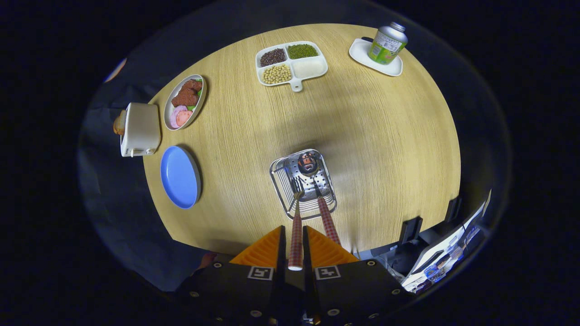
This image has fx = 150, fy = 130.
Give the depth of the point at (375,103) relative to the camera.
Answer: 9.4 inches
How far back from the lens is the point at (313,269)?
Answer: 2.6 inches
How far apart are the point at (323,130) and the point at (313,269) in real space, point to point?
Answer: 10.2 inches
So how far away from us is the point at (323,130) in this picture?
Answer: 10.7 inches
